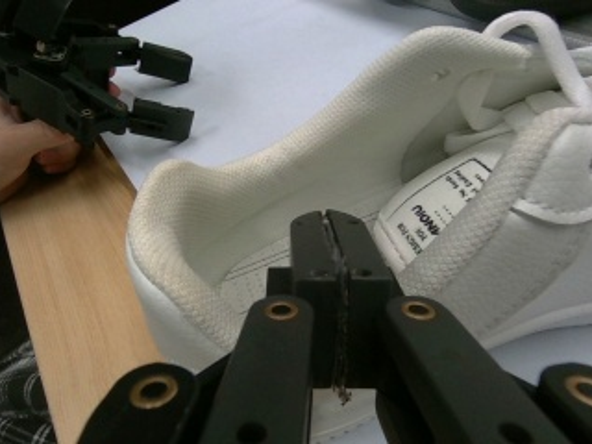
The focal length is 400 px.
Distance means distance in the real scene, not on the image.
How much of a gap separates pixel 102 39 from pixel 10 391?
25.6 cm

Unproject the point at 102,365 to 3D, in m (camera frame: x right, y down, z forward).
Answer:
(-0.100, 0.074, 0.206)

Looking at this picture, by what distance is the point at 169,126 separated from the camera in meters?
0.269

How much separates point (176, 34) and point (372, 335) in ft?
1.371

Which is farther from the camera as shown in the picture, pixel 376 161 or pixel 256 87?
pixel 256 87

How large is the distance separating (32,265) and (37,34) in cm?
14.7

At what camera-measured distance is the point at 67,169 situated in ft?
1.036

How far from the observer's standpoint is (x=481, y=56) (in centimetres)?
12.3

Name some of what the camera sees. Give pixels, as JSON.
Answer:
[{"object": "white sneaker", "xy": [415, 195]}]

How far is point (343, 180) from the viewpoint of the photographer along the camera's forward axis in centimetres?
16.9

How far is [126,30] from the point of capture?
17.57 inches

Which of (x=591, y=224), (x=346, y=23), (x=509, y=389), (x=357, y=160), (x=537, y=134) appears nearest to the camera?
(x=509, y=389)

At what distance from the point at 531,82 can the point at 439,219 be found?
0.057 meters

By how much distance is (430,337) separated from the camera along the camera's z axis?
63mm

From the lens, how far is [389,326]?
0.224 ft

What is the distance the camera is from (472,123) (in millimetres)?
155

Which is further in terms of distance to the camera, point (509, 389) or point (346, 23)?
point (346, 23)

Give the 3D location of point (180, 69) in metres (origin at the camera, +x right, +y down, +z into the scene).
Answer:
(-0.095, -0.125, 0.327)
